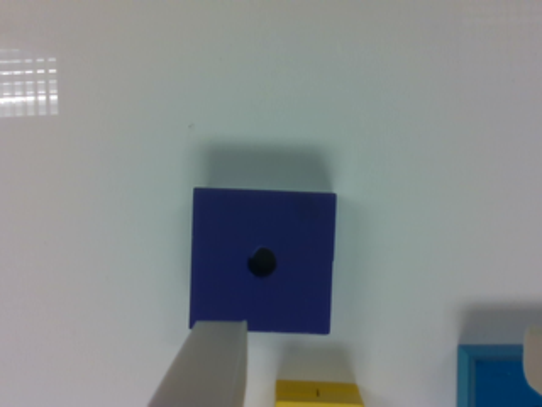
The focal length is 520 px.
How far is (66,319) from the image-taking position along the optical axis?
1.054 feet

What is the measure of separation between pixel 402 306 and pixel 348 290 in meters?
0.03

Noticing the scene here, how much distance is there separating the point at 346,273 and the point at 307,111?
10.2 centimetres

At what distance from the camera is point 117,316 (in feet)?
1.05

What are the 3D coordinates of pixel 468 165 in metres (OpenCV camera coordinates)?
(0.118, -0.022, 0.314)

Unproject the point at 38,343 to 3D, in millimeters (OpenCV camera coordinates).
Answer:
(-144, 87, 322)

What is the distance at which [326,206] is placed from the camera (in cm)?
28.9

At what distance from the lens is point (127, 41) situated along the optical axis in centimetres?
31.2

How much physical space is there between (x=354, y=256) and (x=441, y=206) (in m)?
0.06

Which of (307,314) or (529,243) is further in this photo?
(529,243)

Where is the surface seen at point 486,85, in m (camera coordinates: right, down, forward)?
(0.128, -0.069, 0.311)

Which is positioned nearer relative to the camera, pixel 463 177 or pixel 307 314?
pixel 307 314

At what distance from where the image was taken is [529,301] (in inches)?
12.54

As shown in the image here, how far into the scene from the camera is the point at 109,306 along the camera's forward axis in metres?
0.32

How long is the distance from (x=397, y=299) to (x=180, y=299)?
5.24 inches

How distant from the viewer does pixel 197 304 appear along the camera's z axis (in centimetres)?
29.2

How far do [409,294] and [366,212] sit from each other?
0.06 metres

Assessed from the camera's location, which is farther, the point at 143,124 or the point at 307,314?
the point at 143,124

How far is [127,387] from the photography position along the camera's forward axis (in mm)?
323

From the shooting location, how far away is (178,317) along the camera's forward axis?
0.32 m

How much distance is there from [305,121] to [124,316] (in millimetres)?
163
